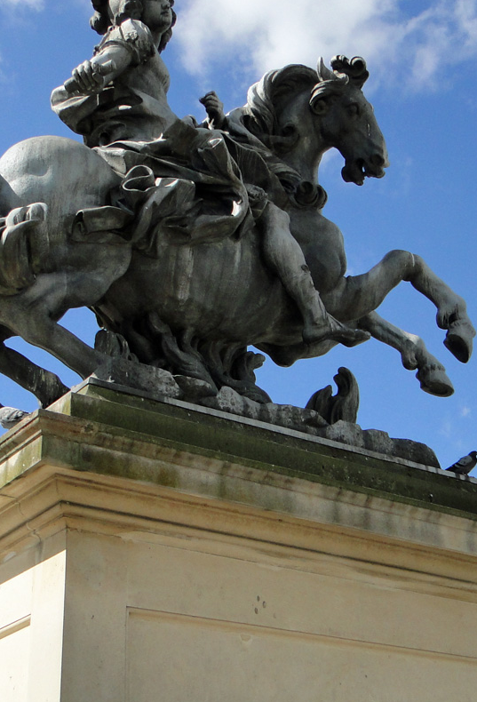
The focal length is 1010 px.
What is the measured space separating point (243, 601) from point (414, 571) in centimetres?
107

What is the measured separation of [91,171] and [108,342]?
927 mm

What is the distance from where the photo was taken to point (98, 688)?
3984mm

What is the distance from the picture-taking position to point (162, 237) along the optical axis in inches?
214

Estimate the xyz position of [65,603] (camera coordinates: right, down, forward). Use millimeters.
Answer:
(-697, 1017, 4026)

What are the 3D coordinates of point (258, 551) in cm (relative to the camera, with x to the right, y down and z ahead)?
(9, 93, 467)

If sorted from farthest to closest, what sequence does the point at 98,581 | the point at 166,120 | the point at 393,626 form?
the point at 166,120 → the point at 393,626 → the point at 98,581

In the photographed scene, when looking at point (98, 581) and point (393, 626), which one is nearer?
point (98, 581)

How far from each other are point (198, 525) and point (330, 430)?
1.23m

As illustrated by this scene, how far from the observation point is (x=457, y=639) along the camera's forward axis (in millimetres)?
5203

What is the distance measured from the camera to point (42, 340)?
5032mm

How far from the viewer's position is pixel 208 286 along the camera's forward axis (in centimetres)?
558

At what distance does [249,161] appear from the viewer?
6156mm

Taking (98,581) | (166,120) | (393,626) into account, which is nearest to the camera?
(98,581)

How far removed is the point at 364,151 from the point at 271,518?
2.91m

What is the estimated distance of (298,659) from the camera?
4.60 meters

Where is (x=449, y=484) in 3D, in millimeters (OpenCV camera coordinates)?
(1187, 751, 5644)

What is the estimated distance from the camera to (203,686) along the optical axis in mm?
4267

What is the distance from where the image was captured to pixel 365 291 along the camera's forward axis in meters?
6.29

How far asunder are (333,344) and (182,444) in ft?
6.60

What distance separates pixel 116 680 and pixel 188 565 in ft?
2.04

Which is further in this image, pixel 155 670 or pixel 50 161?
pixel 50 161

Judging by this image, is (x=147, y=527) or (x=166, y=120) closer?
(x=147, y=527)
